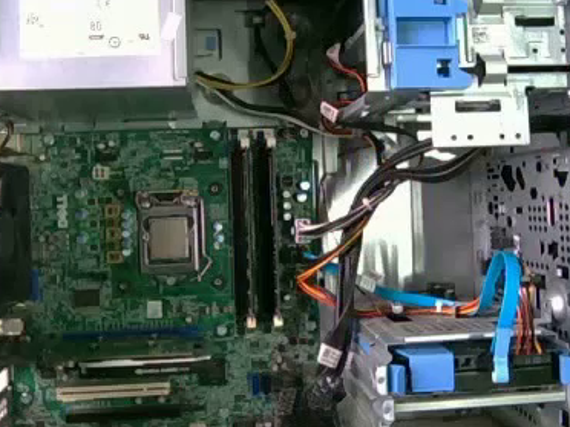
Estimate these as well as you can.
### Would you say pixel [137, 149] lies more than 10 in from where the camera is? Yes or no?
yes

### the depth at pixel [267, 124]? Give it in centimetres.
49.0 cm

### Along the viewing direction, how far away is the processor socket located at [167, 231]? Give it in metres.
0.481 m

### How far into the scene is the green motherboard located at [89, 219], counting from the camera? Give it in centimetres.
47.7 cm

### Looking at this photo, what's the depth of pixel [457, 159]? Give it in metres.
0.399 m

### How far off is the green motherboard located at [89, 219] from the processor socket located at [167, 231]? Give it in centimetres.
6.2 cm

